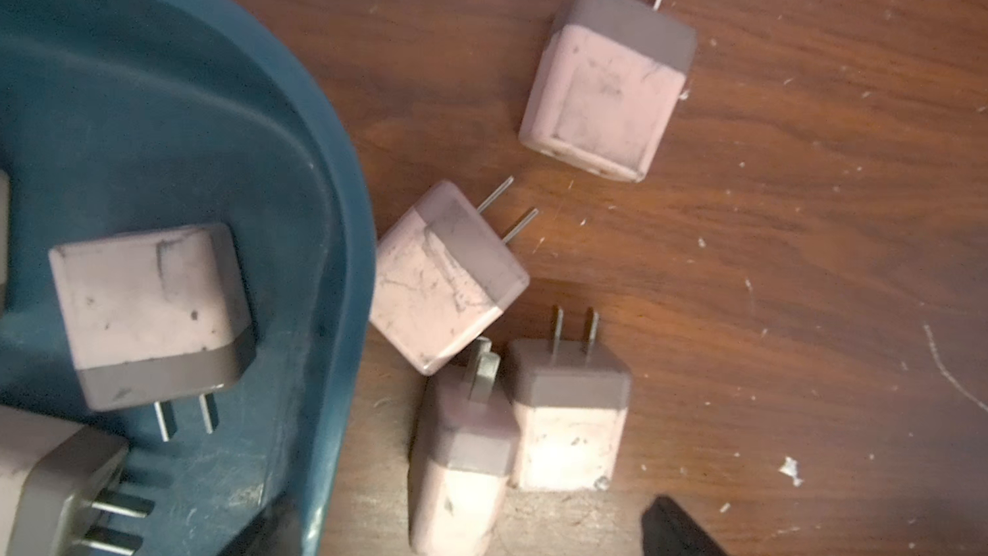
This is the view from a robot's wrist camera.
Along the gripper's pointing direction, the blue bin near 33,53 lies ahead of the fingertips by 7.7cm.
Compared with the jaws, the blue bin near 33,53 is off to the left.
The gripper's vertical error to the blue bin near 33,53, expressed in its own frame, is 7.4cm up.
